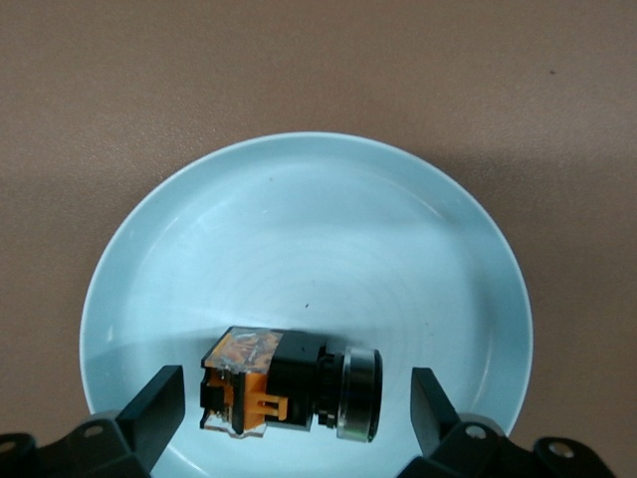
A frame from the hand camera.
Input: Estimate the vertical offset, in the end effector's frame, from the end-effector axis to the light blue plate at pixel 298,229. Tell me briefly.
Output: Roughly 6.8 centimetres up.
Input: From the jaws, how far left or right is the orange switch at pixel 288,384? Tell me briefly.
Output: Around 0.2 centimetres left.
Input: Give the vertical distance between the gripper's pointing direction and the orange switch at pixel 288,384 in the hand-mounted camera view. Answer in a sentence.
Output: Jog 1.3 centimetres up.
